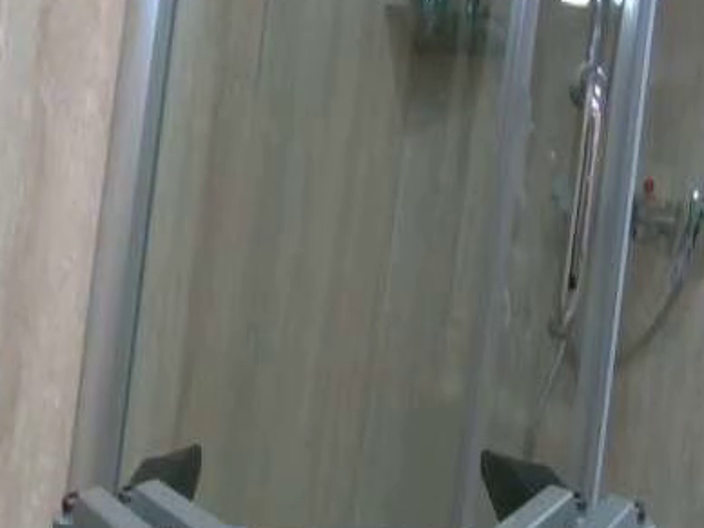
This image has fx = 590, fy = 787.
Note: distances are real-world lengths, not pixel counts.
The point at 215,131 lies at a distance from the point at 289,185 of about 94 millimetres.
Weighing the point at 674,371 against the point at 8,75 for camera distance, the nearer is the point at 8,75.
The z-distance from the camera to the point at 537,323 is 461 millimetres.
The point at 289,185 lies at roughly 515 millimetres from the camera.
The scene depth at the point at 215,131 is 553 millimetres.
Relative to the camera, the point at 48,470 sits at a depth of 511 millimetres.
